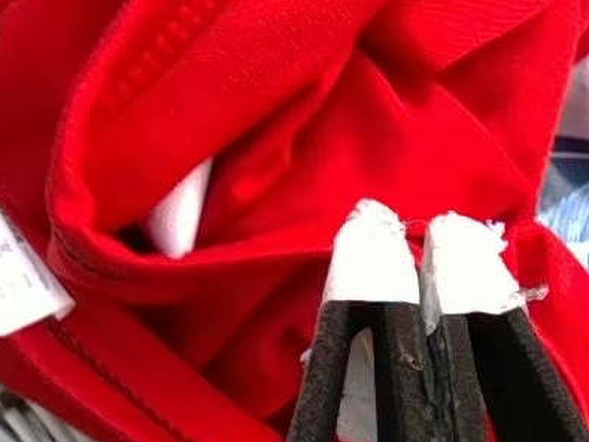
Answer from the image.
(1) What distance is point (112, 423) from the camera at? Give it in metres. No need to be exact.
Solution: 0.18 m
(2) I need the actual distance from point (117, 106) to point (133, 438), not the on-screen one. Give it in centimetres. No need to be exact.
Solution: 7 cm
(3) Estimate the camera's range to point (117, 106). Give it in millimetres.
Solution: 149 mm
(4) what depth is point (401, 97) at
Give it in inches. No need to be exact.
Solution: 7 in
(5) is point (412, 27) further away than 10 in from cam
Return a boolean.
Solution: false
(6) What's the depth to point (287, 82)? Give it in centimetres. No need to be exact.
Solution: 16 cm
